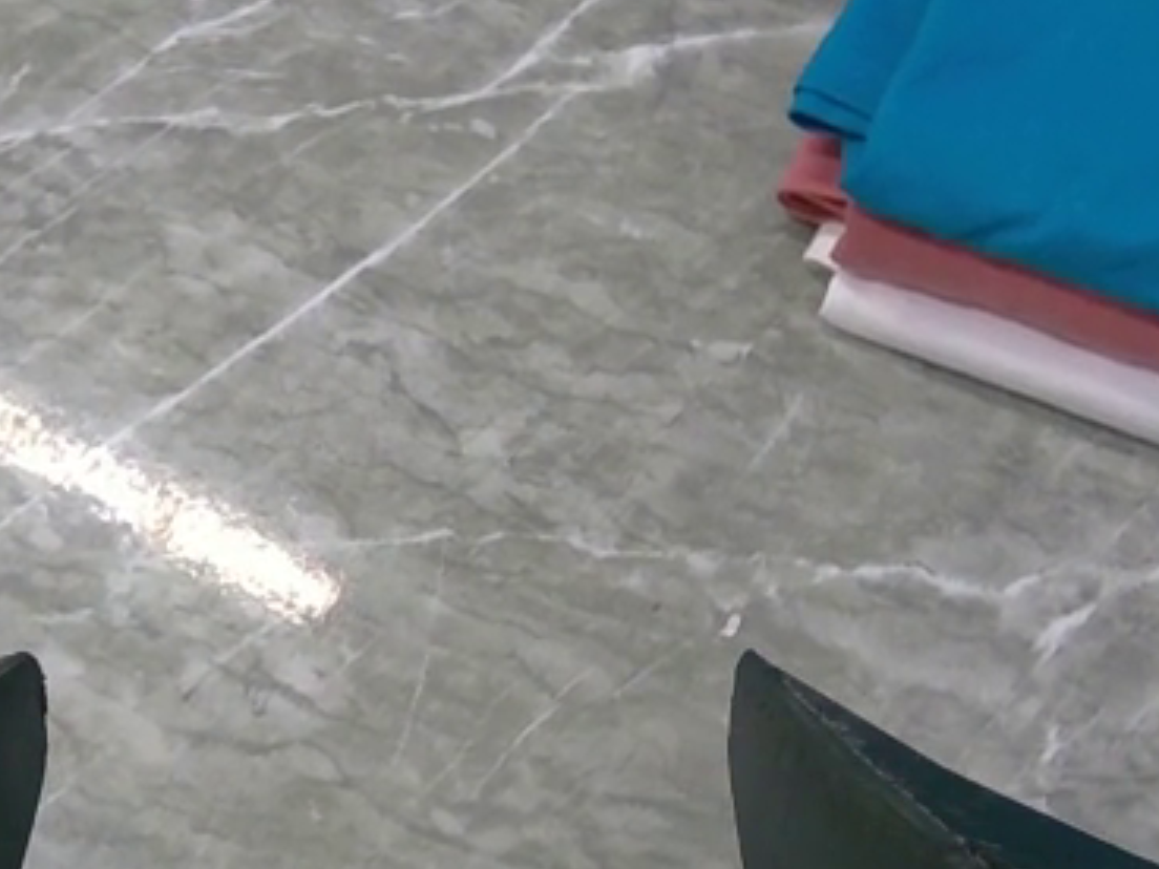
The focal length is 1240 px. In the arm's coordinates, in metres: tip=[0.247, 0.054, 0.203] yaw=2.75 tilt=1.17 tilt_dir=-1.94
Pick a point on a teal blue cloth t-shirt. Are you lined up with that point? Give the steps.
Teal blue cloth t-shirt: at (1110, 67)
Going straight down, the gripper lands at: (449, 810)
Error right in the picture ≈ 0.170 m
Error up in the picture ≈ 0.178 m
Picture right, in the arm's axes = (cos(yaw), sin(yaw)) = (cos(2.75), sin(2.75)) = (-0.924, 0.382)
Picture up, in the arm's axes = (-sin(yaw), cos(yaw)) = (-0.382, -0.924)
Move = error right × picture right + error up × picture up = 0.170 × (-0.924, 0.382) + 0.178 × (-0.382, -0.924) = (-0.225, -0.100) m
New position = tip + move = (0.247, 0.054) + (-0.225, -0.100) = (0.022, -0.046) m
Distance to move = √((-0.225)² + (-0.100)²) = 0.246 m
Lined up (within 0.02 m)? 0.246 ≥ 0.02, so no
